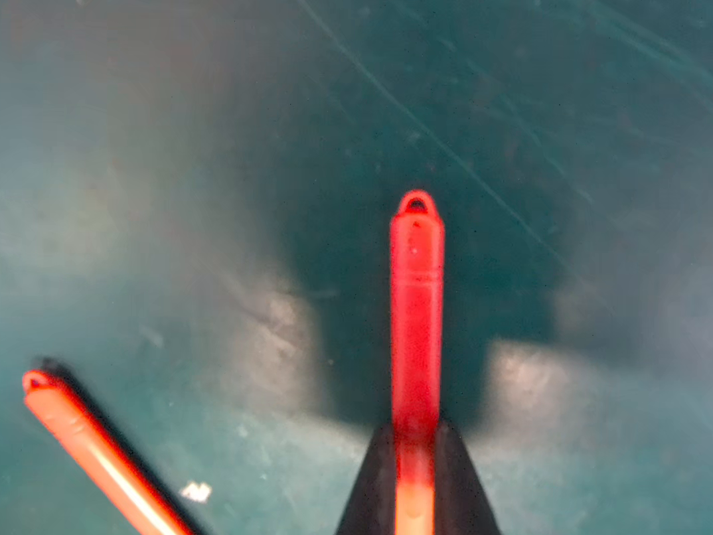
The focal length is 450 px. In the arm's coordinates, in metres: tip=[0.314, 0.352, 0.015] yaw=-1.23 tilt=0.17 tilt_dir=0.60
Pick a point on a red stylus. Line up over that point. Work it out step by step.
Red stylus: pixel (415, 224)
Going straight down, the gripper lands at: (408, 455)
Error right in the image: about 0.001 m
Error up in the image: about 0.051 m
Image right, in the arm's axes = (cos(yaw), sin(yaw)) = (cos(-1.23), sin(-1.23)) = (0.334, -0.942)
Image up, in the arm's axes = (-sin(yaw), cos(yaw)) = (0.942, 0.334)
Move = error right * image right + error up * image up = 0.001 * (0.334, -0.942) + 0.051 * (0.942, 0.334) = (0.048, 0.016) m
Target = tip + move = (0.314, 0.352) + (0.048, 0.016) = (0.362, 0.368) m
Length of the move = sqrt(0.048^2 + 0.016^2) = 0.051 m
Lined up before the move (within 0.02 m)? 0.051 >= 0.02, so no
